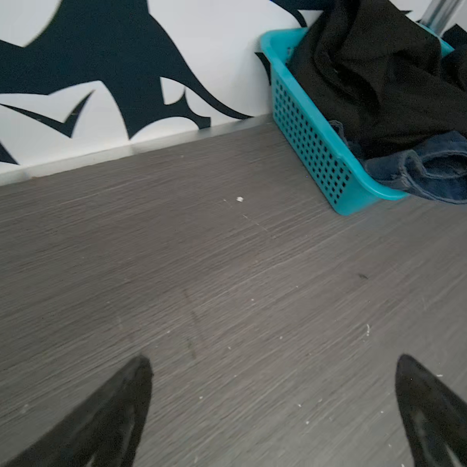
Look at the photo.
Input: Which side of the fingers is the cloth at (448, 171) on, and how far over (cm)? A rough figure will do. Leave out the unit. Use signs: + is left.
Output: -19
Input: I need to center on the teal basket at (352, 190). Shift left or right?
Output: right
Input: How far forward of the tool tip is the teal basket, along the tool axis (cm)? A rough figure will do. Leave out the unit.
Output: 23
